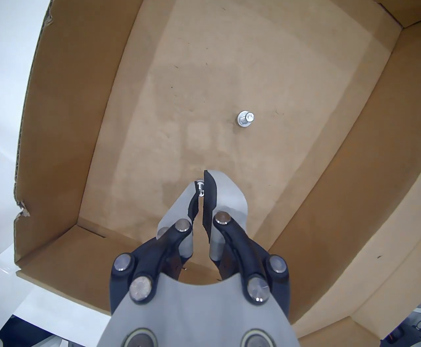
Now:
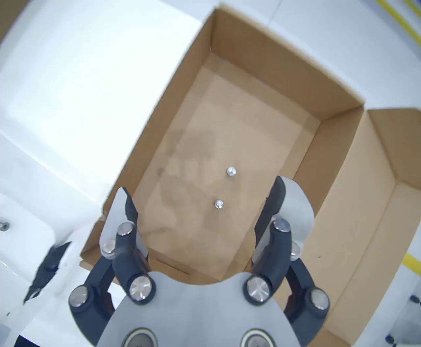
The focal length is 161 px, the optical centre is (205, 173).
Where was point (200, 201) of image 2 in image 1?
[194, 168]
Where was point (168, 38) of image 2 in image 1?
out of view
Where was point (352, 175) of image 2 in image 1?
out of view
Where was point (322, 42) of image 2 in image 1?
out of view
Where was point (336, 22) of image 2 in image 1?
out of view
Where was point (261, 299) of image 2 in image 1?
on the gripper
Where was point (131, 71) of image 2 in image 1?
out of view
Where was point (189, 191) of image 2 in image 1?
[176, 154]
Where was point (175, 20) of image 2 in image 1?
out of view
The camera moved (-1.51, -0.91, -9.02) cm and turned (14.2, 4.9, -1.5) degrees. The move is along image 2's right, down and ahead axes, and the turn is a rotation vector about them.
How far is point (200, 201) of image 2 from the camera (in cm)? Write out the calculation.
In image 1: (194, 168)
Lens distortion: small
With the camera's turn undone = (194, 168) rotated by (-14.2, -4.9, 1.5) degrees = (179, 208)
Shift in x = 179 - 200 = -21 px
Pixels from centre = 179 - 205 = -26 px
Depth = (focal length * move right - pixels from centre * move ahead) / shift = (161 * (-1.51) - (-26) * (-9.02)) / (-21) = (-243.11 - 234.52) / (-21) = -477.63 / (-21) = 22.7 cm
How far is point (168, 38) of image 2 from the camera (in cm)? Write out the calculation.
In image 1: out of view, so can't triangulate
Estimated depth ≈ 23.2 cm
